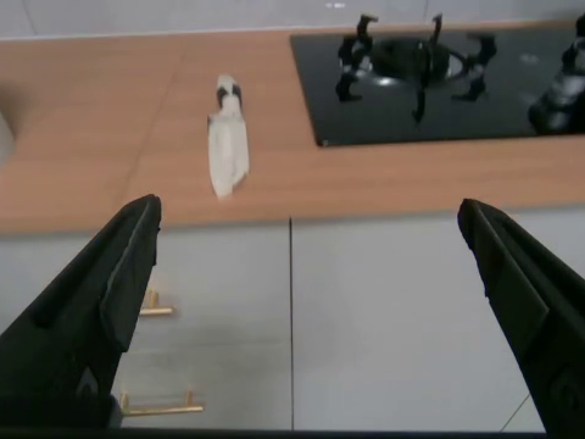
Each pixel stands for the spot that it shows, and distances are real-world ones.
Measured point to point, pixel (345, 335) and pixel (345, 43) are 0.434 m apart.
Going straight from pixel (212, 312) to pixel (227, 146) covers 0.231 m.
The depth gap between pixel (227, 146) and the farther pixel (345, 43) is 0.217 m.
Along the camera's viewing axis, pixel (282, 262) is 0.447 m out.
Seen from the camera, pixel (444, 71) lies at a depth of 0.520 m.
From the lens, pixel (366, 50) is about 0.565 m away.
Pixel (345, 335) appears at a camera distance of 0.585 m.
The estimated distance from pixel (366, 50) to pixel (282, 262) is 0.334 m.
